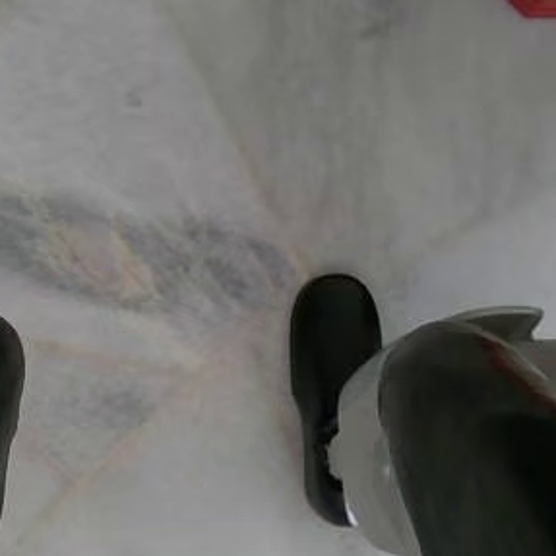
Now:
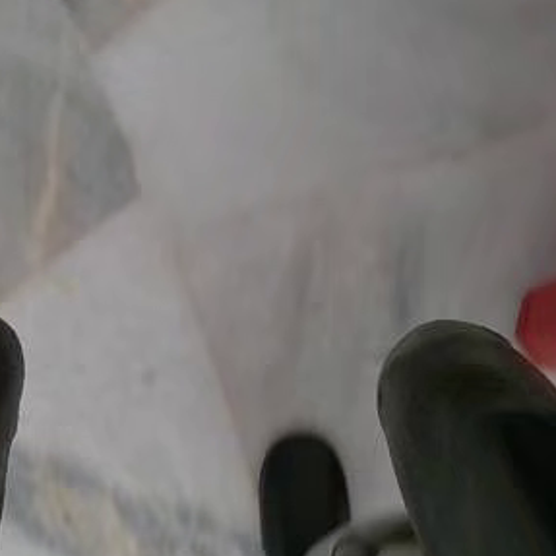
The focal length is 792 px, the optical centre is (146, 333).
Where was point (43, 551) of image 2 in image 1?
[56, 295]
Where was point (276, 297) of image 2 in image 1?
out of view
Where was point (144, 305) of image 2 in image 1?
[118, 23]
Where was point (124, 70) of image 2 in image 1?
out of view
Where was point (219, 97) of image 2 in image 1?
out of view
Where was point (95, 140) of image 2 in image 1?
out of view
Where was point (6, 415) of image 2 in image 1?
on the gripper
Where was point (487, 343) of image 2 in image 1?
on the gripper
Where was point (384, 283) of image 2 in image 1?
out of view
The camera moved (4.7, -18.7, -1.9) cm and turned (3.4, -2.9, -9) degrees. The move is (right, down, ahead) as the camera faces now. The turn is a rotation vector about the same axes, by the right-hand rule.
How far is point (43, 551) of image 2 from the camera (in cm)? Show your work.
Same point in image 1: (56, 295)
Lens distortion: small
With the camera's turn undone = (56, 295) rotated by (-3.4, 2.9, 9) degrees = (100, 332)
Shift in y = 332 - 551 = -219 px
Pixels from centre = 332 - 333 = -1 px
Depth = (focal length * move down - pixels from centre * move ahead) / shift = (792 * (-18.7) - (-1) * (-1.9)) / (-219) = (-14810.4 - 1.9) / (-219) = -14812.3 / (-219) = 67.6 cm
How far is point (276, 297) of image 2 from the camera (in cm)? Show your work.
Same point in image 1: out of view, so can't triangulate
Depth ≈ 65.2 cm
